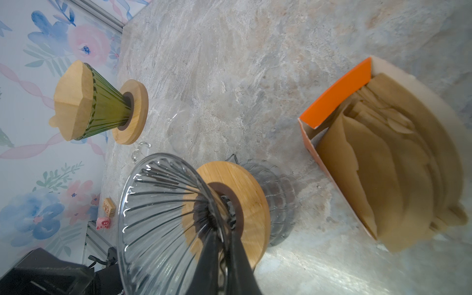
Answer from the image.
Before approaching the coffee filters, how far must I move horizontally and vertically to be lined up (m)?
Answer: right: 0.118; up: 0.025
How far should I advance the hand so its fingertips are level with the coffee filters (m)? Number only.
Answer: 0.037
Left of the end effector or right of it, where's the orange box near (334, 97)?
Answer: right
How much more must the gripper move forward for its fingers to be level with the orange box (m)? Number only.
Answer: 0.053
